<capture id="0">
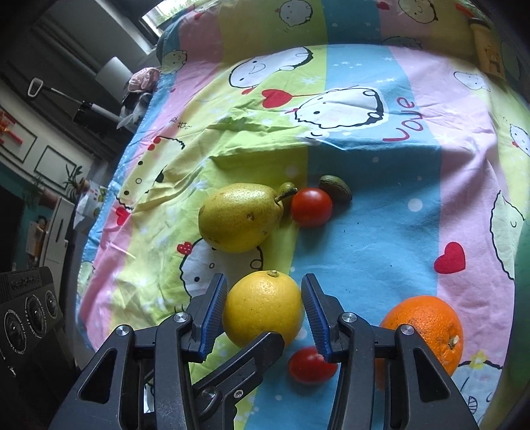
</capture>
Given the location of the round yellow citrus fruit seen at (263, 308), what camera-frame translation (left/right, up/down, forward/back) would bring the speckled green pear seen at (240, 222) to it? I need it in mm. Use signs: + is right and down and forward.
(+15, +47, -29)
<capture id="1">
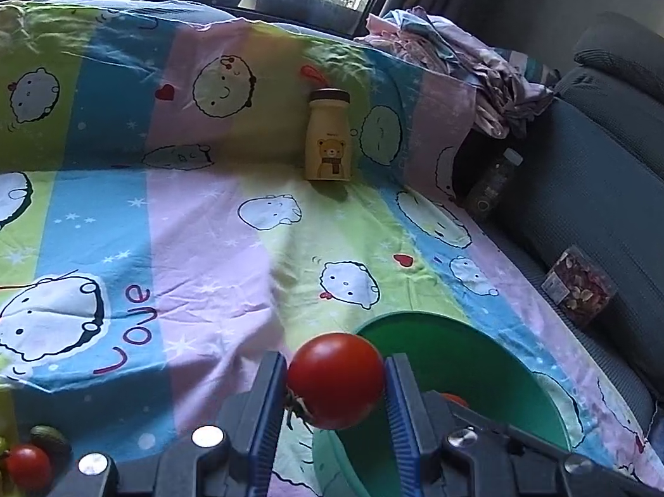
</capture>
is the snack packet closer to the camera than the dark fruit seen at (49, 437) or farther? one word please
farther
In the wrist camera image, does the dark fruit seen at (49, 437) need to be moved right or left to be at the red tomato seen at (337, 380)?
right
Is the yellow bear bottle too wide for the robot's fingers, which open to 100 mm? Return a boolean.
false
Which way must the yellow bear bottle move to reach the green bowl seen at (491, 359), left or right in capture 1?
right
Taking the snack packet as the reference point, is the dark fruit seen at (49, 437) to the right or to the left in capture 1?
left
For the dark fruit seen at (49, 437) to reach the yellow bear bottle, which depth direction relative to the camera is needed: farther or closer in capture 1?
farther
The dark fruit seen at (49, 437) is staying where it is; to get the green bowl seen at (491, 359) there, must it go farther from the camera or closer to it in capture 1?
closer
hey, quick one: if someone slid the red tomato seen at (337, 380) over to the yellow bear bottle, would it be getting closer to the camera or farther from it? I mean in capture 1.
farther
